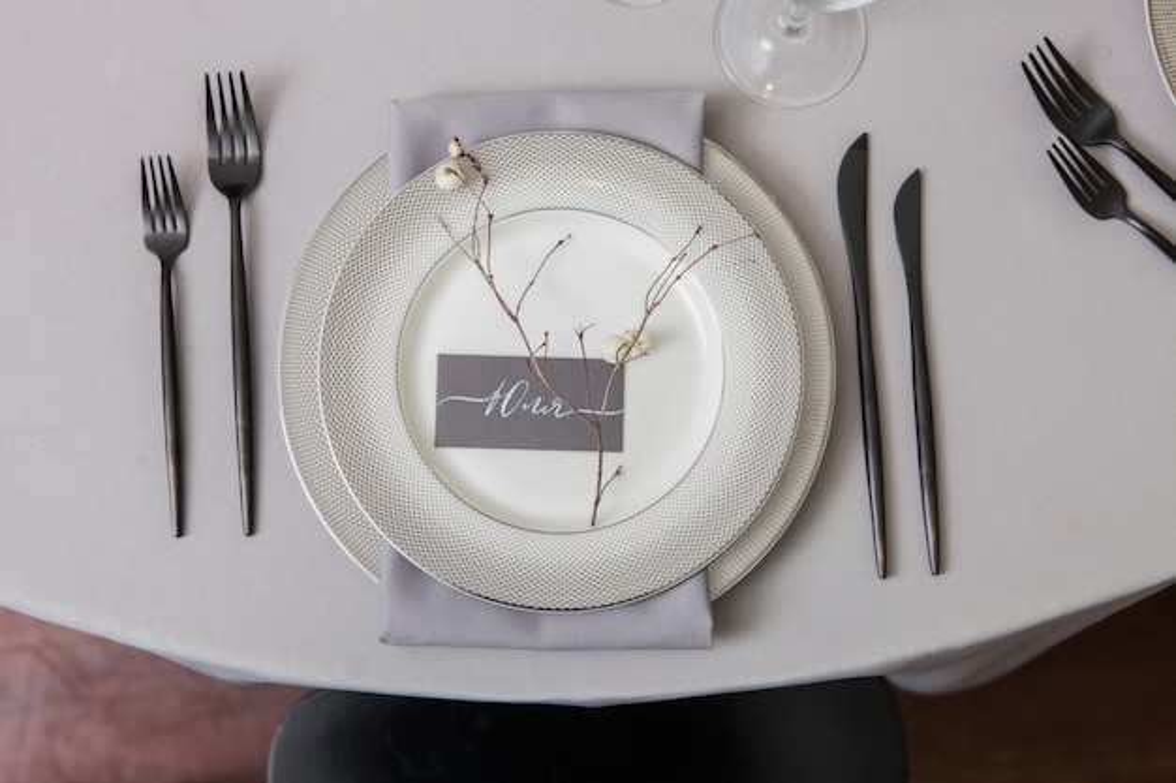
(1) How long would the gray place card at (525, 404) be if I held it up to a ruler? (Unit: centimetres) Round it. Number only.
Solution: 9
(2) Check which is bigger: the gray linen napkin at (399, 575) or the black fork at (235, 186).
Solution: gray linen napkin
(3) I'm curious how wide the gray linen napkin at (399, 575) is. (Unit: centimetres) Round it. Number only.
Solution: 15
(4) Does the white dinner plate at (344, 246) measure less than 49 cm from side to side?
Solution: Yes.
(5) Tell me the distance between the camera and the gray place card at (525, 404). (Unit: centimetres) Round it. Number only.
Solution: 80
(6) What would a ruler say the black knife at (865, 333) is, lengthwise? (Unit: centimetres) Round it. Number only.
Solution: 21
